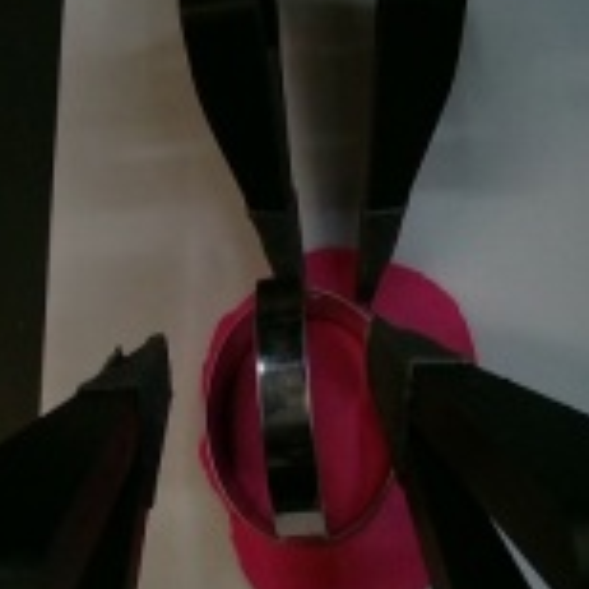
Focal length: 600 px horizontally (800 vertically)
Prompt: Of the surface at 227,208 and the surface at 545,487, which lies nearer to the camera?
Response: surface at 545,487

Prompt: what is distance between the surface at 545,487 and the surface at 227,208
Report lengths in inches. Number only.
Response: 6.5

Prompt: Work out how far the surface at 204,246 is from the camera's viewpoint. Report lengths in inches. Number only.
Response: 8.9

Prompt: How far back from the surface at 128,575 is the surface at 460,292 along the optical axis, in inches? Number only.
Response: 4.1

